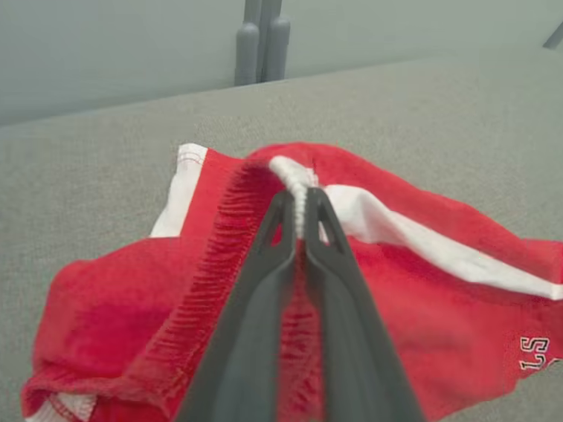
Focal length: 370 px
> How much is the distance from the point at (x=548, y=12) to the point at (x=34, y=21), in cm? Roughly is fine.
122 cm.
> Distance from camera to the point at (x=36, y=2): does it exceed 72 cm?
Nope.
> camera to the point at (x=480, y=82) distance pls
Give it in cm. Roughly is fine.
43 cm.
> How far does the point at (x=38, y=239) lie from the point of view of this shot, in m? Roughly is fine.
0.24 m.
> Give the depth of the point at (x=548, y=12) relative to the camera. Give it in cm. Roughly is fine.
94 cm.
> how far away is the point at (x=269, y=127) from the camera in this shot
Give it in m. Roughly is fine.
0.33 m.
